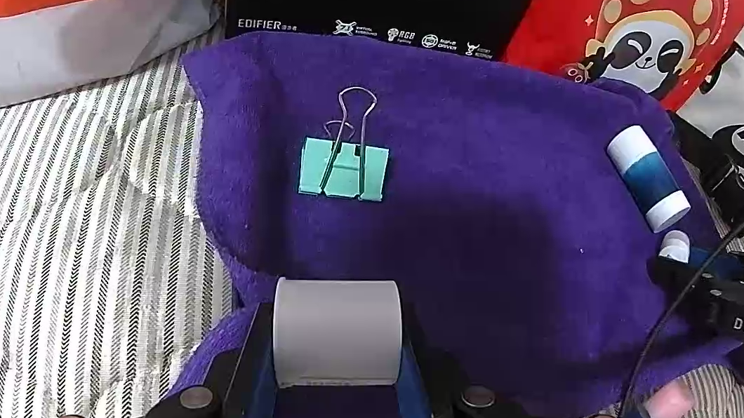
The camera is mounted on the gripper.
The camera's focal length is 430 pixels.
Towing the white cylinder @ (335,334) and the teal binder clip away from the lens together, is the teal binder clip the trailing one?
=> no
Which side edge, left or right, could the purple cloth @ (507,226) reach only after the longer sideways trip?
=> left
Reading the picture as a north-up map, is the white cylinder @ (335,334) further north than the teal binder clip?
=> no
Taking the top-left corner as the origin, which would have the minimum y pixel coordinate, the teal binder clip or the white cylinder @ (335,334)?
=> the teal binder clip
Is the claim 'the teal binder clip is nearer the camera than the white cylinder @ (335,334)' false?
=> yes
